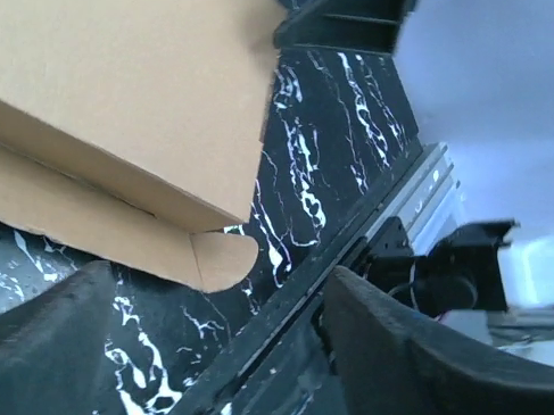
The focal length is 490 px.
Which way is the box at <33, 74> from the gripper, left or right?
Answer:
left
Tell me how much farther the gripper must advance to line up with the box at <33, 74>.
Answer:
around 12.3 cm
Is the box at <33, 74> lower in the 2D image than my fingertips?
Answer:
no
